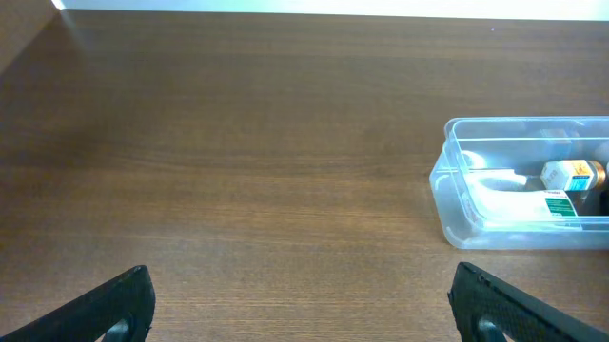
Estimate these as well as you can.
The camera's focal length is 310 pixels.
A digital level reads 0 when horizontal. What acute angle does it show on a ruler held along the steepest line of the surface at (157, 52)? approximately 0°
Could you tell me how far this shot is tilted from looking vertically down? approximately 34°
